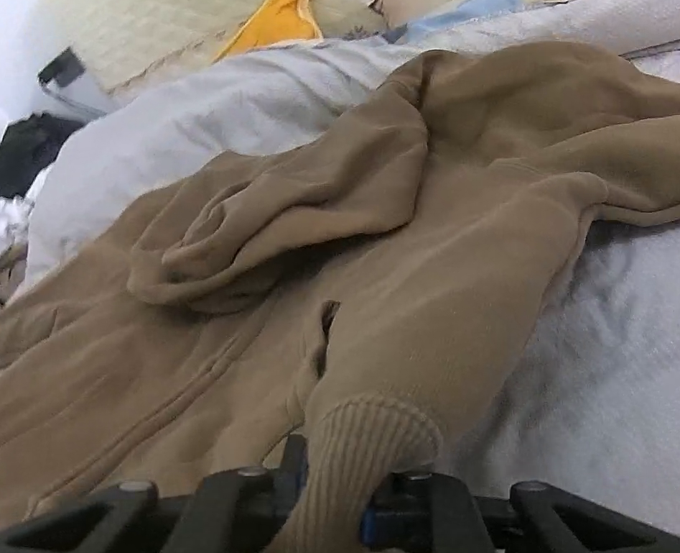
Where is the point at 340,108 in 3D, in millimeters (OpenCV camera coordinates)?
(1, -227, 698)

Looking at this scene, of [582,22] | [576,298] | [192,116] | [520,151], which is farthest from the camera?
[192,116]

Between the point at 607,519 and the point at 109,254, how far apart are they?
71.8 cm

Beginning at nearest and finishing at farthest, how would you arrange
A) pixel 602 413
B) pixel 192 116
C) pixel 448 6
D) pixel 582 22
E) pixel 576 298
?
1. pixel 602 413
2. pixel 576 298
3. pixel 582 22
4. pixel 448 6
5. pixel 192 116

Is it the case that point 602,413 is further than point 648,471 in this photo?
Yes

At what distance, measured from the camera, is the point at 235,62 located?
2.697 ft

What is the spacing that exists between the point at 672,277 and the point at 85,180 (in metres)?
0.937

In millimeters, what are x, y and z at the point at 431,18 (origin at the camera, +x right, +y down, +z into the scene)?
(115, -327, 611)

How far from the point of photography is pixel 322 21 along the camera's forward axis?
37.16 inches

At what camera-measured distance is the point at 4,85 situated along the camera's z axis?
1296mm

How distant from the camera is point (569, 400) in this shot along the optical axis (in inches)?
11.93

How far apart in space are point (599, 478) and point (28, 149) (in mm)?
1493

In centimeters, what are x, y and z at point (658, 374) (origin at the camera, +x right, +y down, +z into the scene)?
(20.1, 5.7, 28.8)

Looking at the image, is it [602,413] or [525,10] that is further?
[525,10]

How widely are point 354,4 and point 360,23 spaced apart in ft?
0.131

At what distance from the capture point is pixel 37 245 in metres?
0.948

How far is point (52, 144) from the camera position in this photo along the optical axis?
4.318ft

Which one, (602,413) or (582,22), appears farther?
(582,22)

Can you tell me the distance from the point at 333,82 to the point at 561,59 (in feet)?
1.189

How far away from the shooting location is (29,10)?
1.111 meters

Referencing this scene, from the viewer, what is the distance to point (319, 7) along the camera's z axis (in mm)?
935

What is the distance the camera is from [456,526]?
0.247ft

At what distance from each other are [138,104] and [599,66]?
32.99 inches
